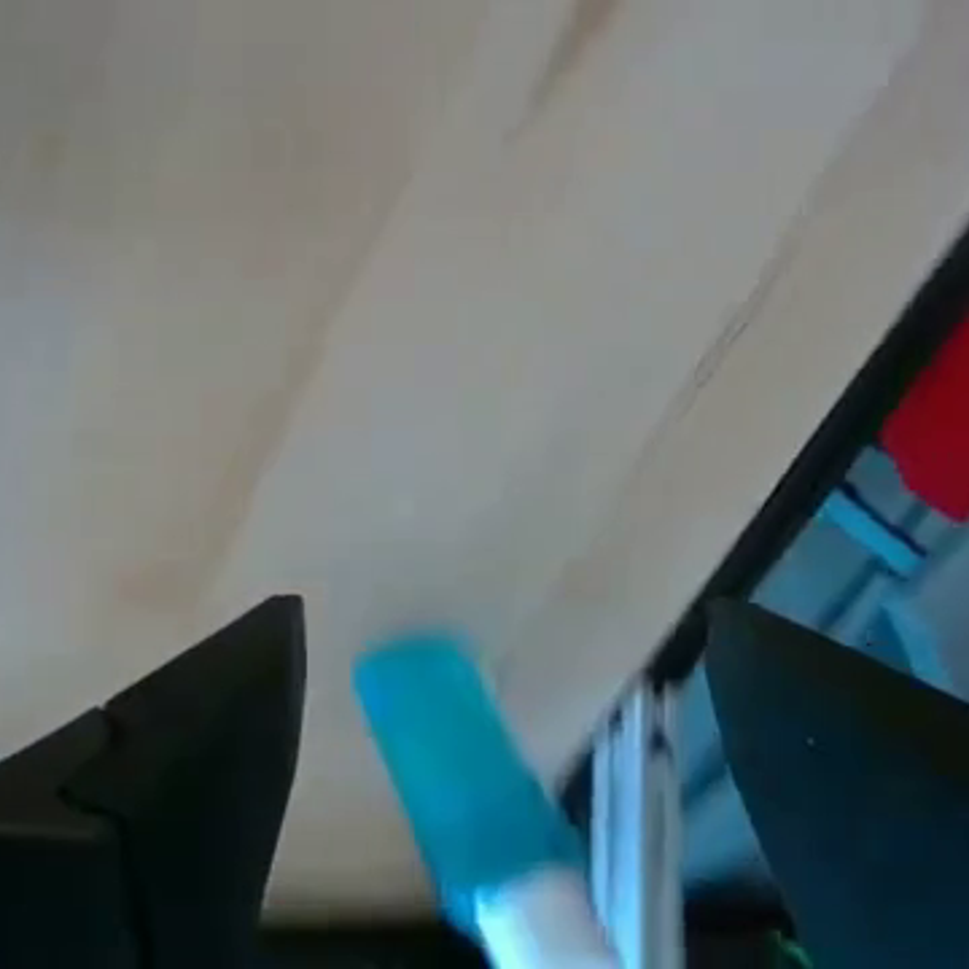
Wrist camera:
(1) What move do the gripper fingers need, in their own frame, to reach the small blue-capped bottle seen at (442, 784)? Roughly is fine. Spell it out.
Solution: left: one centimetre, down: seven centimetres, forward: six centimetres
